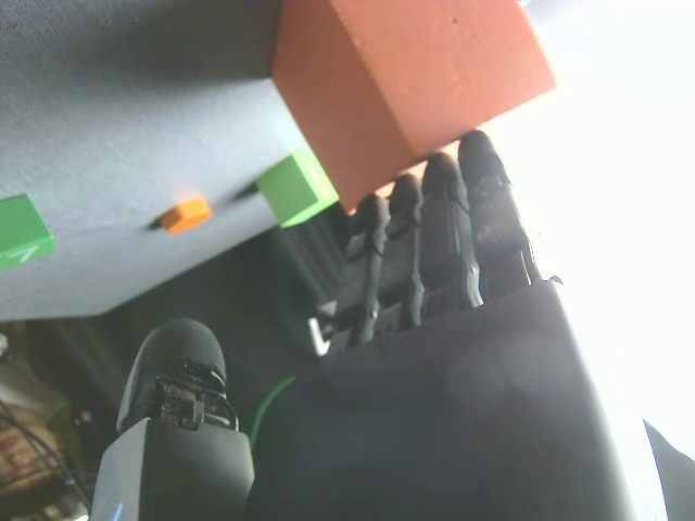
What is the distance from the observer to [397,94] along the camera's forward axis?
0.485 ft

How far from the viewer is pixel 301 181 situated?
1.432ft

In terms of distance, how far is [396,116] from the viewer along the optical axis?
146 mm

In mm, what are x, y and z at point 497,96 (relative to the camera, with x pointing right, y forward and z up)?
(59, 169, 86)

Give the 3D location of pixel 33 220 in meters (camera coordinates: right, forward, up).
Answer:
(-0.195, 0.202, 0.033)

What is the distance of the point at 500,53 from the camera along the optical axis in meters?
0.17

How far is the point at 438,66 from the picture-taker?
0.516 ft

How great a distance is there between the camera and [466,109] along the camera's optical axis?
0.526 ft

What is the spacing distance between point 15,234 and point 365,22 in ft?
0.72

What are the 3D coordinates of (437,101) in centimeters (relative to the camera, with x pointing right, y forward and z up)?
(2.8, 15.5, 7.6)

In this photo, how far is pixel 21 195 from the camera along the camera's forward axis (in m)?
0.20

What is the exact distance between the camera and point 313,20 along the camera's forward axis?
16.1 centimetres

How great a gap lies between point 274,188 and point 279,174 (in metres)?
0.02

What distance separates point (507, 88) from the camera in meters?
0.17
